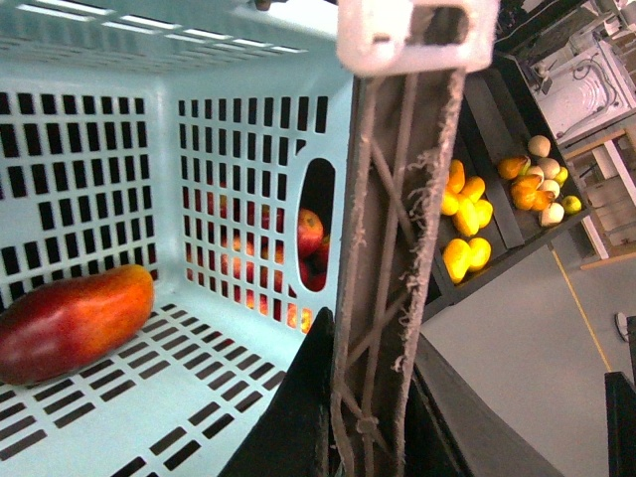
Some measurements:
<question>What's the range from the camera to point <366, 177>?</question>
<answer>approx. 61 millimeters</answer>
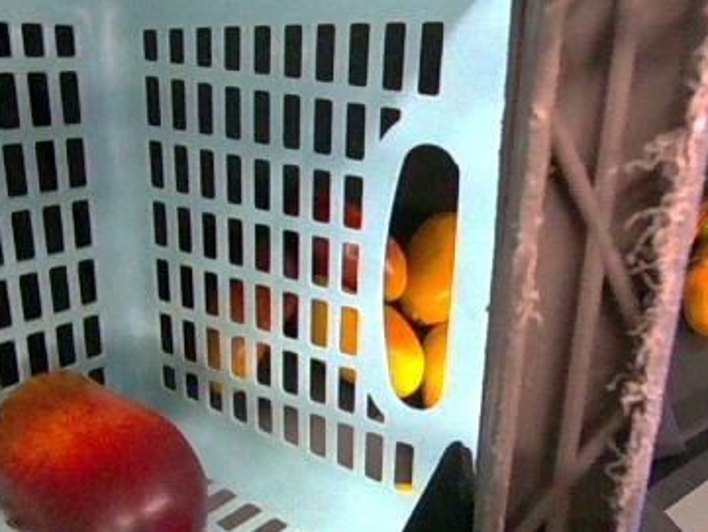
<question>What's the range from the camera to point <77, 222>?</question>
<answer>approx. 351 millimeters</answer>
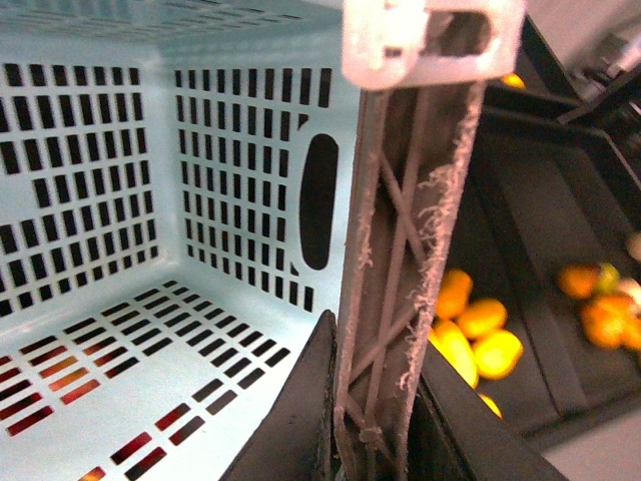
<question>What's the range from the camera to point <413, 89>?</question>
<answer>approx. 60 millimeters</answer>
